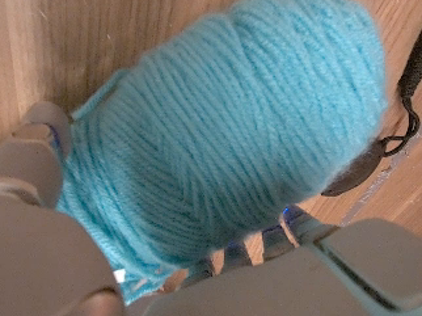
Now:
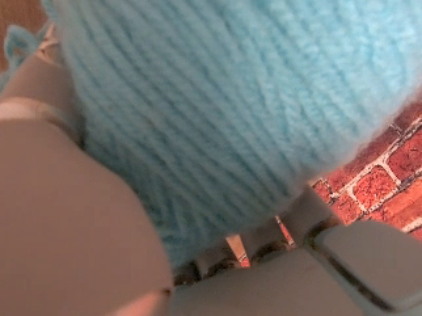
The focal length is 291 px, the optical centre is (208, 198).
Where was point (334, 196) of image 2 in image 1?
hidden
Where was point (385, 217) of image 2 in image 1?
out of view
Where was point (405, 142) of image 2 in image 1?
out of view
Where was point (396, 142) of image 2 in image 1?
out of view
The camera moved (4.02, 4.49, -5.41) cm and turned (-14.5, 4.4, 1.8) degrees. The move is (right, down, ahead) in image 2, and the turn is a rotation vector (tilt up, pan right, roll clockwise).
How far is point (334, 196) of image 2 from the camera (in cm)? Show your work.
Same point in image 1: hidden, so can't triangulate
Depth by eye ≈ 71.2 cm
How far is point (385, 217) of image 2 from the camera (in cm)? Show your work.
Same point in image 1: out of view, so can't triangulate
Depth by eye ≈ 61.0 cm
